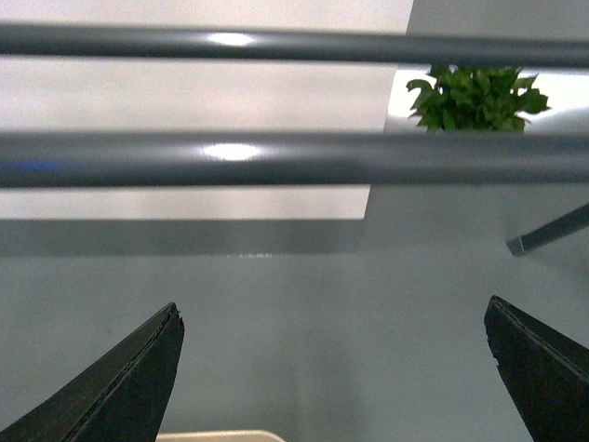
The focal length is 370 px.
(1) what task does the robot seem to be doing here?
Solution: It's not clear from this frame; the open gripper is just facing some dark horizontal bars and a grey surface.
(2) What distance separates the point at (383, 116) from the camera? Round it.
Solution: Roughly 65 centimetres.
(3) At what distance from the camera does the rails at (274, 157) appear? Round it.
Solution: Roughly 15 centimetres.
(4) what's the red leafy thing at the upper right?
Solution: The leaves are green, not red.
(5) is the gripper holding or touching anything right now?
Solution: No, the two jaws are apart with nothing between them.
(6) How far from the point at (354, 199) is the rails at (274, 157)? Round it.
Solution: Roughly 66 centimetres.
